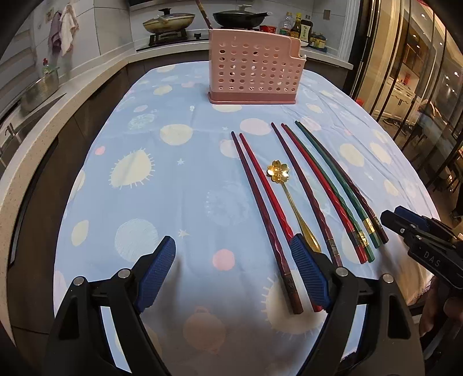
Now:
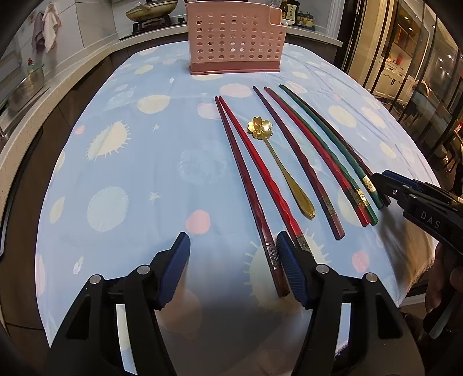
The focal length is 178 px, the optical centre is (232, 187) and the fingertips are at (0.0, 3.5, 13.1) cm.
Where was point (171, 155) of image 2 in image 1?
[197, 193]
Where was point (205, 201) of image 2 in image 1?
[231, 241]
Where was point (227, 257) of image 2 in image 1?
[248, 289]
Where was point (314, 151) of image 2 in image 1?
[324, 195]
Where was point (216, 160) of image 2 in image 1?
[240, 203]
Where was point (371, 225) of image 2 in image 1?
[368, 262]
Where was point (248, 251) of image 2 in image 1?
[265, 285]
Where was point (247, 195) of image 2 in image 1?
[268, 234]
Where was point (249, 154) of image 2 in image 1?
[267, 197]
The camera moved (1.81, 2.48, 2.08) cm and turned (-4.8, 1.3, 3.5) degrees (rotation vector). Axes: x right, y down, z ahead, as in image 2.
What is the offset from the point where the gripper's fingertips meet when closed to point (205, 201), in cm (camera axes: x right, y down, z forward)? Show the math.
Same point in image 1: (231, 241)
Lens distortion: small
Without the rotation = (231, 241) rotated by (4.8, -1.3, -3.5) degrees = (230, 225)
Disparity in x = 230 - 205 = 25 px
Pixels from centre = 230 - 232 = -2 px
Depth = (focal length * move right - pixels from centre * move ahead) / disparity = (178 * 1.81 - (-2) * 2.08) / 25 = (322.18 - (-4.16)) / 25 = 326.34 / 25 = 13.1 cm
Right of the camera = (x - centre x) * depth / focal length = (205 - 232) * 13.1 / 178 = -2.0 cm
Down from the camera = (y - centre y) * depth / focal length = (201 - 187) * 13.1 / 178 = 1.0 cm
Offset = (right, down, depth) - fingertips = (-2.0, 1.0, 13.1) - (0.0, 3.5, 13.1) = (-2.0, -2.5, 0.0) cm
If I closed now, would that point be between the fingertips? no
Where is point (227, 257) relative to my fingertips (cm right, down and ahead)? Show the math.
Same point in image 1: (248, 289)
Lens distortion: too large to triangulate
Depth ~ 11.6 cm
Right of the camera ~ -0.3 cm
Down from the camera ~ 4.8 cm
Offset = (right, down, depth) - fingertips = (-0.3, 4.8, 11.6) - (0.0, 3.5, 13.1) = (-0.3, 1.3, -1.5) cm
If I closed now, would that point be between the fingertips? yes
